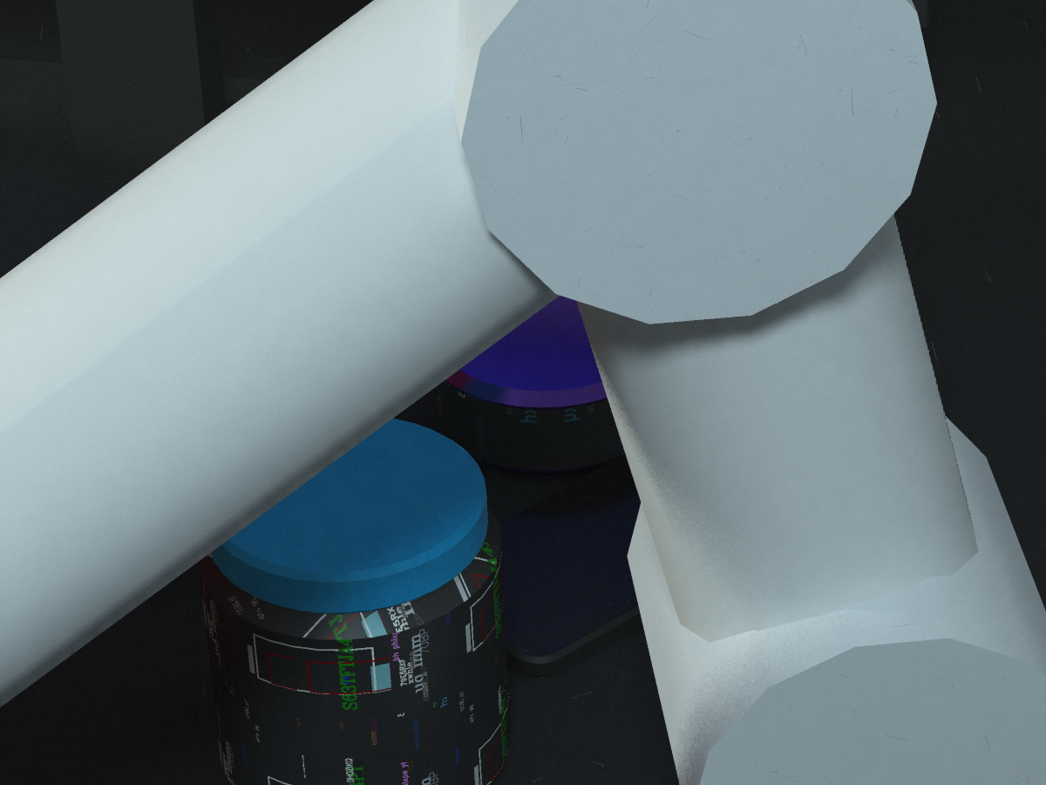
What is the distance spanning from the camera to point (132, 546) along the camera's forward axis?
2.571ft

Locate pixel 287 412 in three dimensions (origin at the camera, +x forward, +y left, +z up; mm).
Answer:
(777, 52, -4)

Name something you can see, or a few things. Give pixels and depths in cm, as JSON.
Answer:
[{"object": "jar", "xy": [364, 624], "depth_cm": 101.1}]

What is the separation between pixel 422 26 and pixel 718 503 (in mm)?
142

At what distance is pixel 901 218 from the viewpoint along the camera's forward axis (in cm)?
134.2

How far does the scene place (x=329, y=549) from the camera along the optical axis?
101.3 centimetres

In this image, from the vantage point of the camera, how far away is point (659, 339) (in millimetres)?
813

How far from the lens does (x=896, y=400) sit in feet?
2.736

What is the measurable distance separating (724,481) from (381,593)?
19.9 centimetres

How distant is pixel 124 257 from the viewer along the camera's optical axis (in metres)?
0.776

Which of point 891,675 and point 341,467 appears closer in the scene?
point 891,675

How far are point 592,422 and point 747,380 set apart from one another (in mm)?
384

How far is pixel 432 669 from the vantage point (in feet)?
3.365

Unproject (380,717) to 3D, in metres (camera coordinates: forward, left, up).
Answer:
(1.027, 0.041, -0.094)

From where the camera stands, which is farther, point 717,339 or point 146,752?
point 146,752

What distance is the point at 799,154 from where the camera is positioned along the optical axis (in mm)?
762

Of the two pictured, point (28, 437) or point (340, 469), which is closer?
point (28, 437)

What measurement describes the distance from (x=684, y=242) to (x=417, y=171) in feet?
0.198
